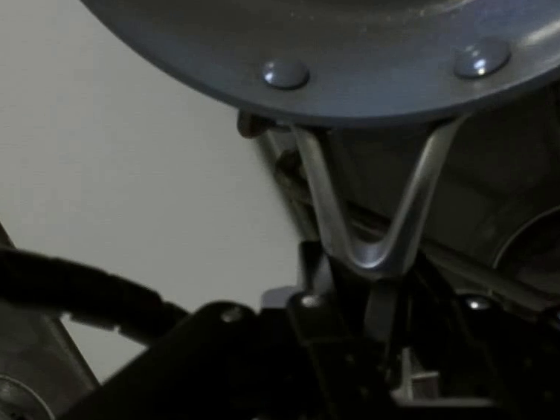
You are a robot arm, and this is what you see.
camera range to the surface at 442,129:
140 mm
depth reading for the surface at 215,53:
150 mm
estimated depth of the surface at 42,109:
276 mm
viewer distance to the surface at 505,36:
143 mm
